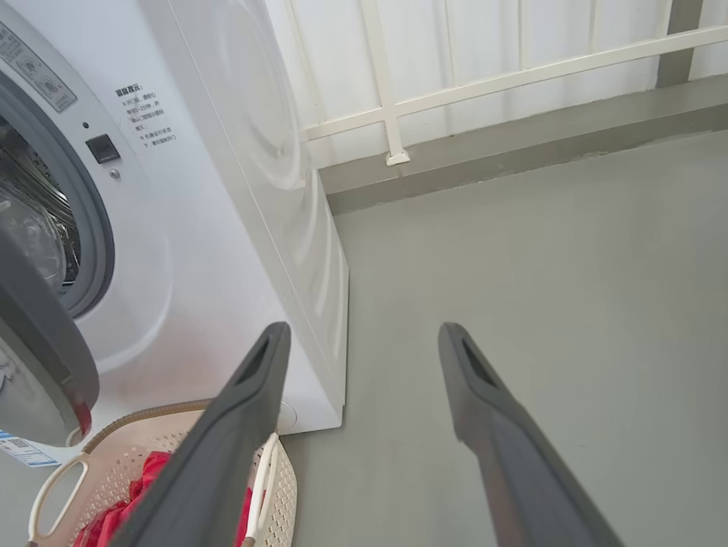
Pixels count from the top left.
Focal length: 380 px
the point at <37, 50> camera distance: 303 mm
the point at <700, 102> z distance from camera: 1136 mm
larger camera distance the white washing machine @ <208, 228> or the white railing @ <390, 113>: the white railing
